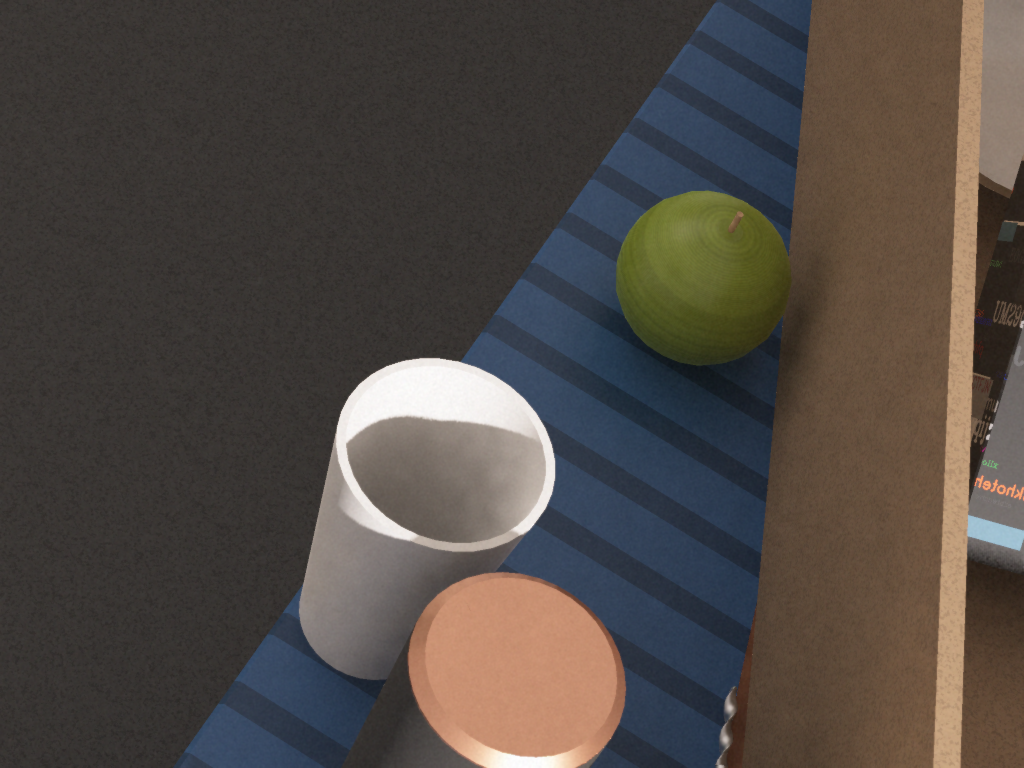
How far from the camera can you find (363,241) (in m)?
2.045

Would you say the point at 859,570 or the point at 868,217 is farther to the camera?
the point at 868,217

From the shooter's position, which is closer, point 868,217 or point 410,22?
point 868,217

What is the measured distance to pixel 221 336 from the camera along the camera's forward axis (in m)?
1.951

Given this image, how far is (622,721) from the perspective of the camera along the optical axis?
32.82 inches

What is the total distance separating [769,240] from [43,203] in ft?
3.891

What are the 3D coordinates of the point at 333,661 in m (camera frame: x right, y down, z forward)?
(-0.061, 0.094, 0.811)

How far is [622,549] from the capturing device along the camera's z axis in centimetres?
87.3

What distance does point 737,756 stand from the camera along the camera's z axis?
83.8 cm

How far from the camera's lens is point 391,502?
81.4cm

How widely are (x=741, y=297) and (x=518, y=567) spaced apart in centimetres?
13.1

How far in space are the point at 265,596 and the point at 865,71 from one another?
99.5 cm

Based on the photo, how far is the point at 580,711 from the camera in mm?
690

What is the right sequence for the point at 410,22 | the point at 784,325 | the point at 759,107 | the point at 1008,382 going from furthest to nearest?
the point at 410,22
the point at 759,107
the point at 784,325
the point at 1008,382

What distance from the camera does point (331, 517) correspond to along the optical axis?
0.751 meters

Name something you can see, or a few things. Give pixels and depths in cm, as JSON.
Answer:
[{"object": "cup", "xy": [430, 482], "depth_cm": 80.3}]

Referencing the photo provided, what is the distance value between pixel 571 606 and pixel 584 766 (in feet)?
0.159

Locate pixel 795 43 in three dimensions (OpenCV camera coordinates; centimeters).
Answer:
(12.4, -14.9, 104.4)
